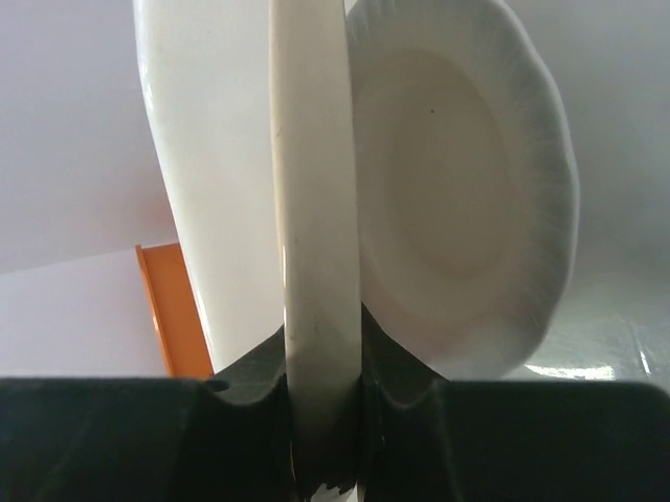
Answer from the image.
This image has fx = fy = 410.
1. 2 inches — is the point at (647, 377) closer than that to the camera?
No
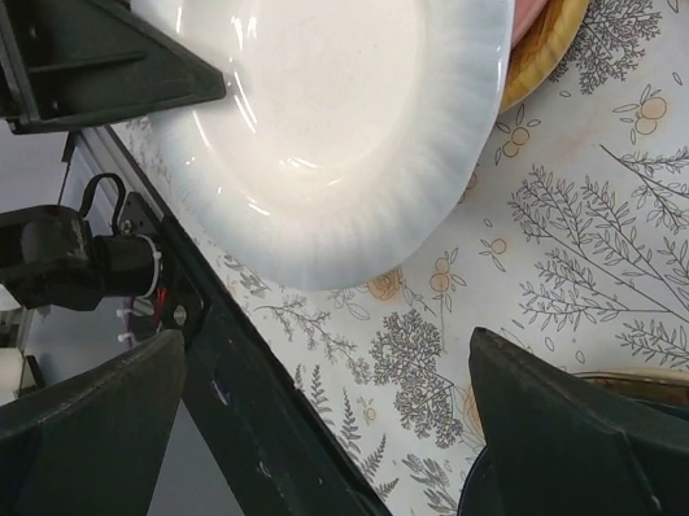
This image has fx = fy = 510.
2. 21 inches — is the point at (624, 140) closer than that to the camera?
Yes
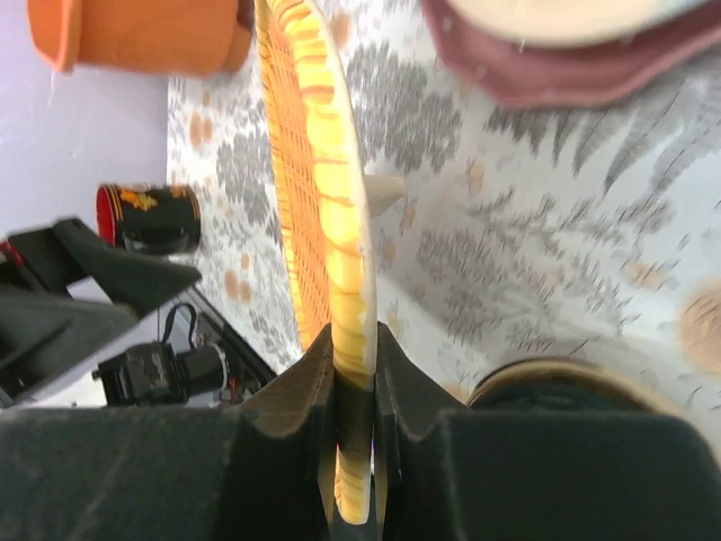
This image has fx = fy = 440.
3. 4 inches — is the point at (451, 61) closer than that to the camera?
No
